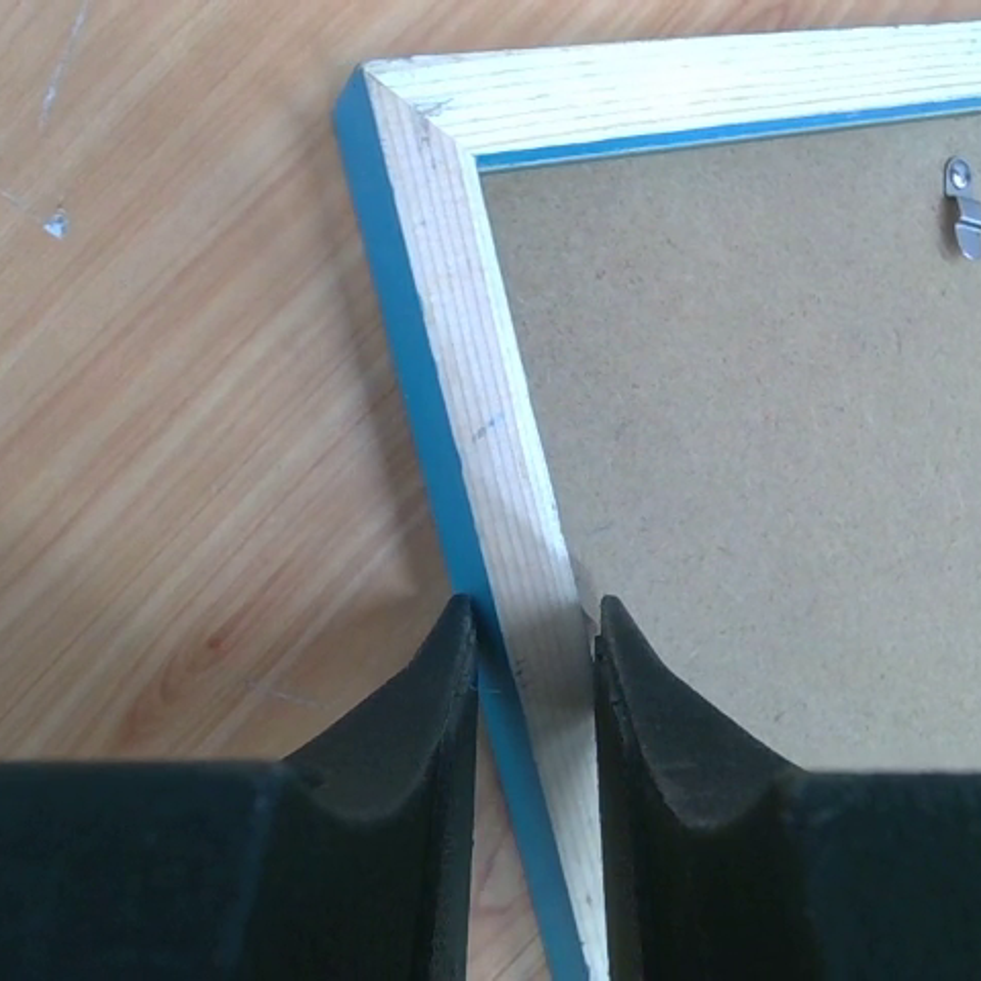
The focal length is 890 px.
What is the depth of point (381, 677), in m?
0.147
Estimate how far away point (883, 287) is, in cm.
18.0
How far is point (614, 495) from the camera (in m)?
0.156
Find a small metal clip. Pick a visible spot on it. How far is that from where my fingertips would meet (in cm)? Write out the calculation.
Where the fingertips would meet: at (544, 609), depth ~ 14.9 cm
Small metal clip: at (957, 172), depth ~ 18.8 cm
Ahead = object depth - fingertip depth = 18.8 - 14.9 = 3.9 cm
Right of the fingertips ~ 8.8 cm
Down from the fingertips ~ -8.9 cm
Distance = sqrt(ahead**2 + right**2 + down**2) = sqrt(3.9**2 + 8.8**2 + (-8.9)**2) = 13.1 cm
